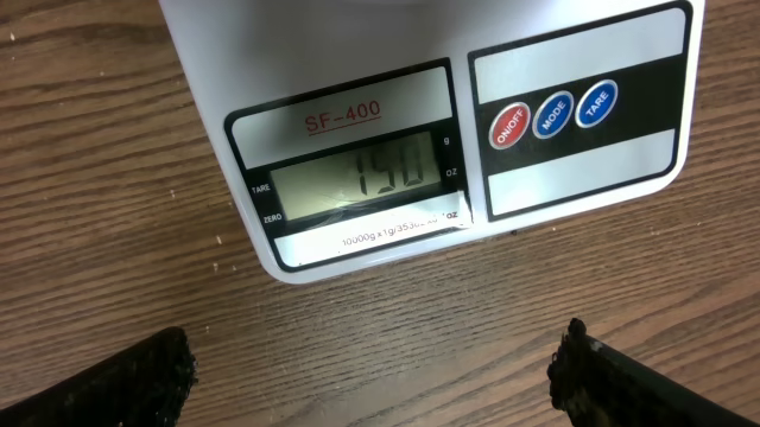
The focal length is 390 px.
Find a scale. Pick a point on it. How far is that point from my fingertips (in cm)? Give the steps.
Where the fingertips would meet: pixel (377, 350), depth ≈ 9.5 cm
Scale: pixel (239, 71), depth ≈ 10.7 cm
Forward = object depth - fingertip depth = 10.7 - 9.5 = 1.2 cm
Right of the fingertips ≈ -3.9 cm
Down from the fingertips ≈ -7.3 cm
Total distance = √(forward² + right² + down²) = √(1.2² + (-3.9)² + (-7.3)²) = 8.4 cm
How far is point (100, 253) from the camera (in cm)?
14.0
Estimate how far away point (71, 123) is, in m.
0.13
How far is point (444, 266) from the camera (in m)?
0.15
